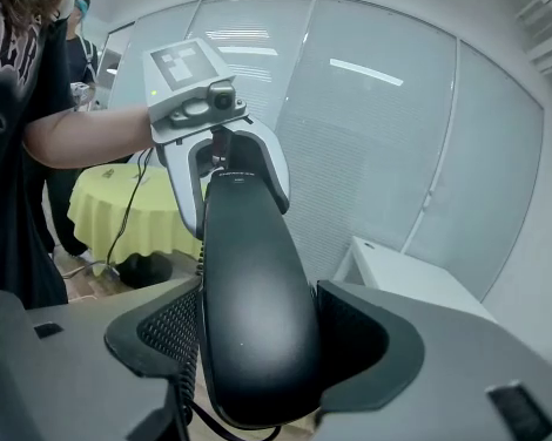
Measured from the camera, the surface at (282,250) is 4.5 inches away.
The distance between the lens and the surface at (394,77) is 32.1 inches.
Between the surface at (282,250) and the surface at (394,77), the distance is 54.5 inches.
